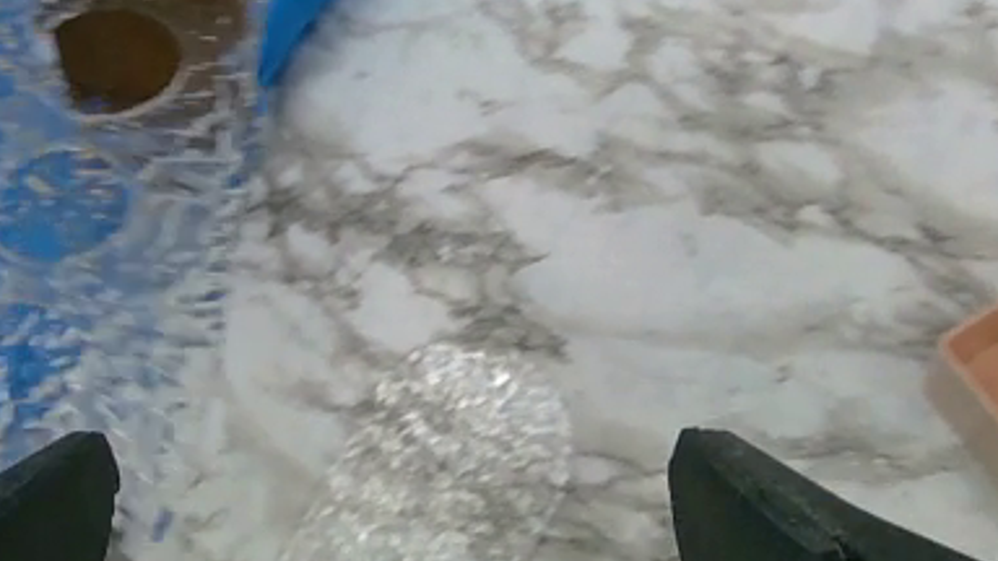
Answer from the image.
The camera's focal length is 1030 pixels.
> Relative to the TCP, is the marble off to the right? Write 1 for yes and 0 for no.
1
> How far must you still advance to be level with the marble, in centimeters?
33.8 centimeters
